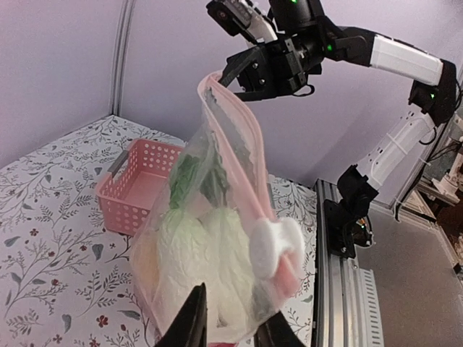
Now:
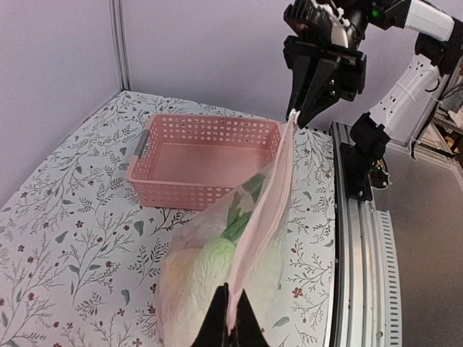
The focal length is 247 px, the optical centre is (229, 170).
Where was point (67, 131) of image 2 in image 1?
[47, 139]
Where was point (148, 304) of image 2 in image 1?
[91, 337]
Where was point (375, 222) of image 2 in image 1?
[358, 280]
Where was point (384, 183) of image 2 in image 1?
[368, 242]
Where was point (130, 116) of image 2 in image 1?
[113, 139]
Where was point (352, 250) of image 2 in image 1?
[333, 308]
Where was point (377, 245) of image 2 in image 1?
[360, 304]
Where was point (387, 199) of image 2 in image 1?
[370, 259]
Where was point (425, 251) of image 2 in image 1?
[410, 311]
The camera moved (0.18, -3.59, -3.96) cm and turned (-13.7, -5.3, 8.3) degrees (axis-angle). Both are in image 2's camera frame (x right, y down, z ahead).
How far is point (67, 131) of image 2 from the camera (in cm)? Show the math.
Match in image 1: (47, 139)
Lens distortion: too large to triangulate
Depth ≈ 60.2 cm
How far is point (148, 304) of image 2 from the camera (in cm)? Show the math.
Match in image 1: (91, 337)
Lens distortion: too large to triangulate
Depth ≈ 32.5 cm
